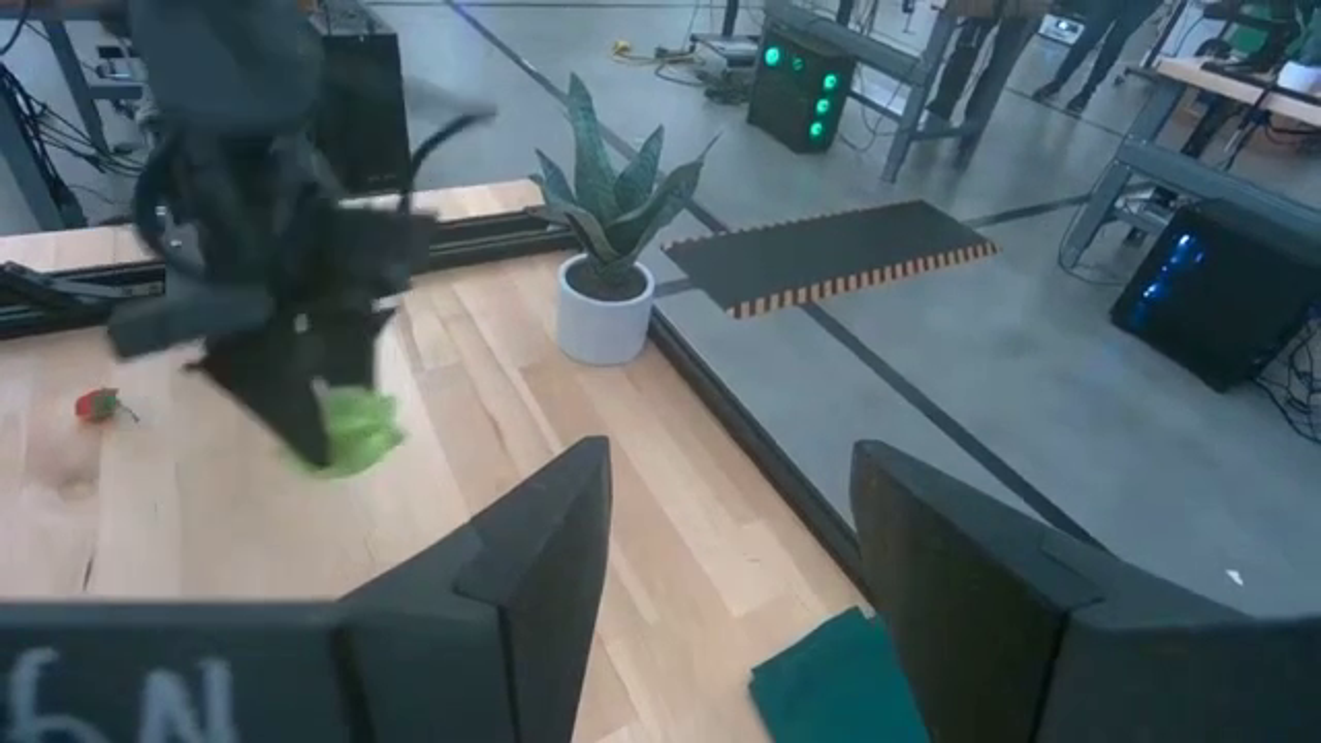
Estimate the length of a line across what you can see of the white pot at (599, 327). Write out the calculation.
Real size ~ 9.1 cm
Edges: (558, 309), (651, 309)
Apparent size = 651 - 558 = 93 px
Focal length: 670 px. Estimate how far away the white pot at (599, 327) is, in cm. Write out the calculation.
Depth = focal length * real size / apparent size = 670 * 9.1 / 93 = 65.6 cm
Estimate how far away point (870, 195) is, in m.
3.33
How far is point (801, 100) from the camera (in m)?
3.56
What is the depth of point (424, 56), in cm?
411.7
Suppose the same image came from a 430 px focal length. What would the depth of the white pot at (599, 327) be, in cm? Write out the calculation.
Depth = focal length * real size / apparent size = 430 * 9.1 / 93 = 42.1 cm
